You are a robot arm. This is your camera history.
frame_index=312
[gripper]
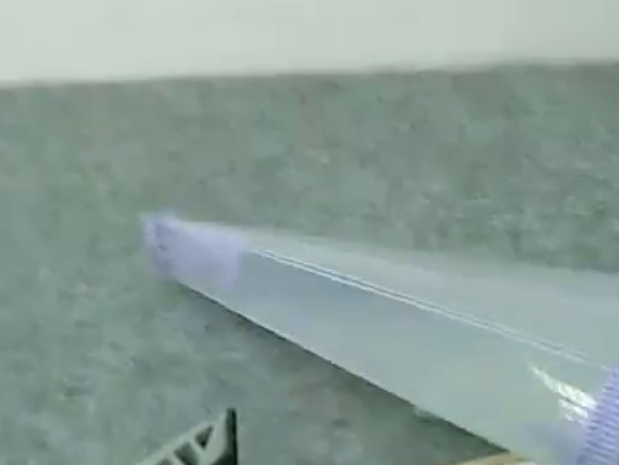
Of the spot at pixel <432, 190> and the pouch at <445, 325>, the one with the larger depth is the spot at pixel <432, 190>.
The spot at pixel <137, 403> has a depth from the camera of 12.1 in.
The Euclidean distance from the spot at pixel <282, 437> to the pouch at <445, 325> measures 5.0 in.
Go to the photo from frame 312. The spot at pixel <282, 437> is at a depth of 12.0 in.
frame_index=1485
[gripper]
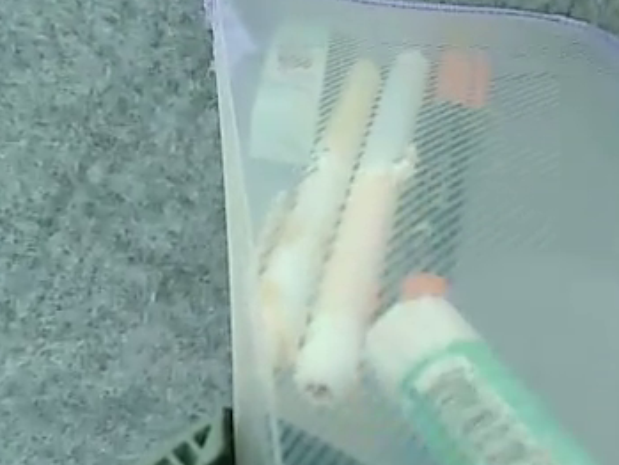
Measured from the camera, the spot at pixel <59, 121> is 9.4 in away.
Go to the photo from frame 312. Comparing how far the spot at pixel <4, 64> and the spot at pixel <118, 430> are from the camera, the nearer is the spot at pixel <118, 430>.
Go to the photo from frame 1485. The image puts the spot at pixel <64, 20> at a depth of 9.4 in.
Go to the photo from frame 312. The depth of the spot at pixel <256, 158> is 17.1 in.
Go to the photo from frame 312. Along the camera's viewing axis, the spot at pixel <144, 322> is 13.3 in out.
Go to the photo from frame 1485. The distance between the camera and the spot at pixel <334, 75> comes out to 8.7 in.
